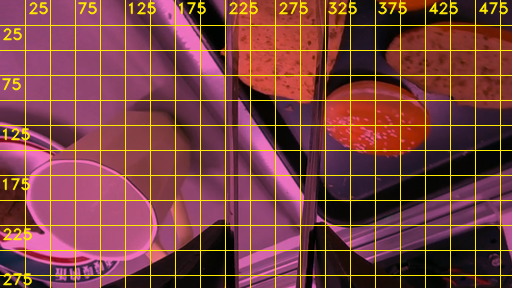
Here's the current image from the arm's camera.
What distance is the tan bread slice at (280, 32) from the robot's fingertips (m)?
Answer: 0.141 meters
